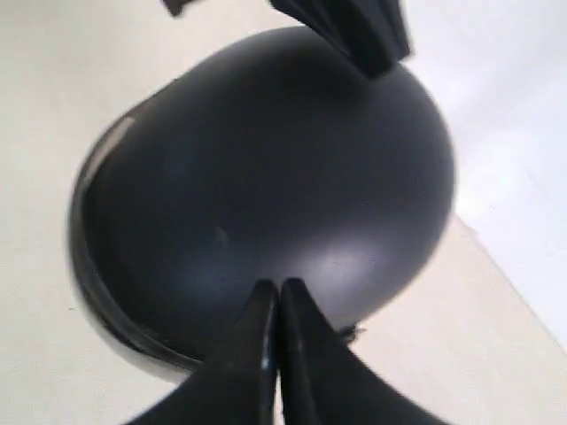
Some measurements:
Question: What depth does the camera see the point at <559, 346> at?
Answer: 0.651 m

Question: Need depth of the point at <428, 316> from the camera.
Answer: 0.627 m

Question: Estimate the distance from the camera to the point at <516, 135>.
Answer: 0.590 m

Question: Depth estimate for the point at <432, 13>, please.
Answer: 0.640 m

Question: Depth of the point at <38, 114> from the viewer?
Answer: 0.648 m

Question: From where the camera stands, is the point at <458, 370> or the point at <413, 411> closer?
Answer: the point at <413, 411>

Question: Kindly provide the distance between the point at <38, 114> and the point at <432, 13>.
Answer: 0.595 m

